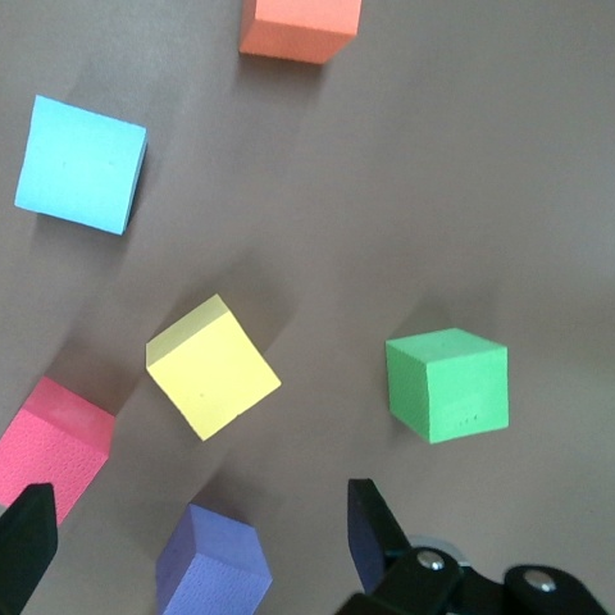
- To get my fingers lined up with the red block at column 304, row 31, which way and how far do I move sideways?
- Right 52 mm
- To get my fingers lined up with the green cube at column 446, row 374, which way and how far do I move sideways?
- Right 155 mm
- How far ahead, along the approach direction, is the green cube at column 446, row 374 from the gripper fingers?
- Approximately 169 mm
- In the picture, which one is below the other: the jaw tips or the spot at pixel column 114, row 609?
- The spot at pixel column 114, row 609
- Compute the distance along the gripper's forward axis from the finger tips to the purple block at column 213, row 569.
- Approximately 154 mm
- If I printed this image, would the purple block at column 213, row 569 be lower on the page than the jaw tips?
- Yes
